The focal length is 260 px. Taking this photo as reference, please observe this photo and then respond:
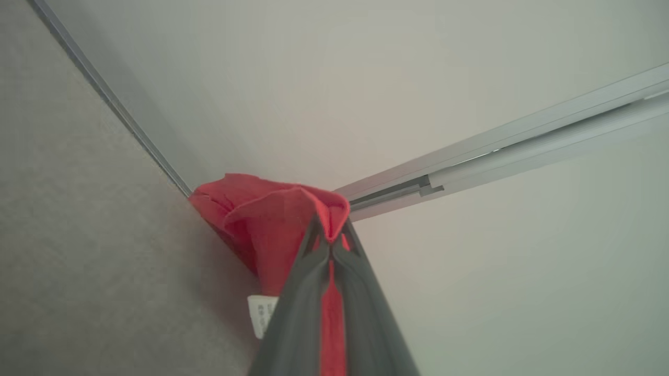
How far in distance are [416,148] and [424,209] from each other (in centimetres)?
9.7

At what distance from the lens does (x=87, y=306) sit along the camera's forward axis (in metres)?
0.125

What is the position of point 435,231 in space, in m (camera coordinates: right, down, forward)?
(0.155, 0.074, 0.388)

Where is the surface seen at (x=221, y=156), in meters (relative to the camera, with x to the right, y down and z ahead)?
(-0.178, -0.041, 0.414)

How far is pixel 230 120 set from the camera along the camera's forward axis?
37.4 centimetres

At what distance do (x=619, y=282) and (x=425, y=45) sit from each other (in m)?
0.442

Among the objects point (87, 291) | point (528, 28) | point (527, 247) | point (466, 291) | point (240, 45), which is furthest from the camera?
point (466, 291)

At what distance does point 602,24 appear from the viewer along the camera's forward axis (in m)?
0.225

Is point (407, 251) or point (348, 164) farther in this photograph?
point (407, 251)

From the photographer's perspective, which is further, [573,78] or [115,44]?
[115,44]

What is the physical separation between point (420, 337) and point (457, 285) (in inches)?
6.71

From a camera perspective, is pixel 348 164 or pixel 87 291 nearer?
pixel 87 291

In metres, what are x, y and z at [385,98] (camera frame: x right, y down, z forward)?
(0.063, -0.099, 0.309)

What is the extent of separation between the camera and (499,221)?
0.355 meters

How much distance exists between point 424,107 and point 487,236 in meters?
0.214

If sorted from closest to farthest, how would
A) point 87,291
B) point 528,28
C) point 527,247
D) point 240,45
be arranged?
1. point 87,291
2. point 528,28
3. point 240,45
4. point 527,247

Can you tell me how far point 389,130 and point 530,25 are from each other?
17.2 centimetres

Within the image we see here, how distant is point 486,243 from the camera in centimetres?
37.7

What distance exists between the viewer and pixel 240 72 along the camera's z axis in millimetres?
334

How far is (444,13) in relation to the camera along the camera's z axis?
254 mm

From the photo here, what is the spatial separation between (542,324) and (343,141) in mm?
461

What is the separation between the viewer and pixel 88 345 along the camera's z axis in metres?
0.117

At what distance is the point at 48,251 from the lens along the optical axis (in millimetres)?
117
